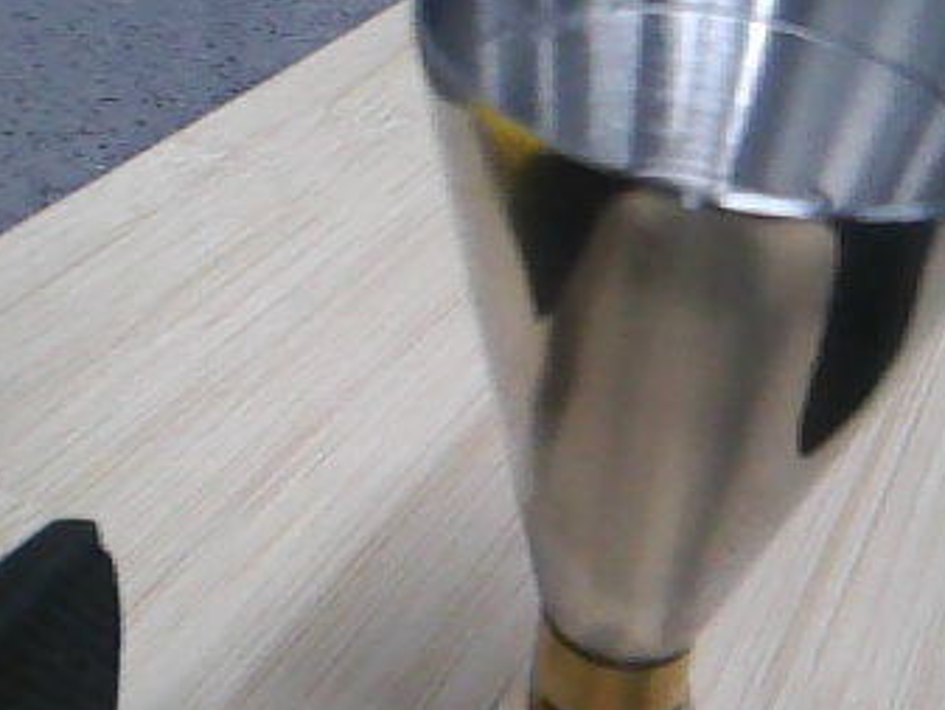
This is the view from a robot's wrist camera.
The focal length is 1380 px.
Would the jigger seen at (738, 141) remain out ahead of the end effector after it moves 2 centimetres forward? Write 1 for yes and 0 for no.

0

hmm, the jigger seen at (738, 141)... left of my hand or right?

Right

